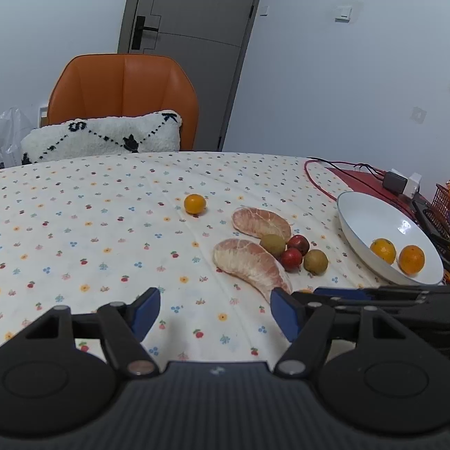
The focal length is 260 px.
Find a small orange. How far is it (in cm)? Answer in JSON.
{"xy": [195, 203], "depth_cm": 29.9}
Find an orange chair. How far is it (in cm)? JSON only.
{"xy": [123, 100], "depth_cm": 71.2}
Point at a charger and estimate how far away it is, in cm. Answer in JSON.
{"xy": [396, 181], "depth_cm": 55.1}
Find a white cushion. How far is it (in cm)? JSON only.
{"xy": [101, 138], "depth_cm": 60.6}
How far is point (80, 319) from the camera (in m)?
0.087
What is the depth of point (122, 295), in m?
0.200
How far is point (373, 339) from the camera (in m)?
0.063
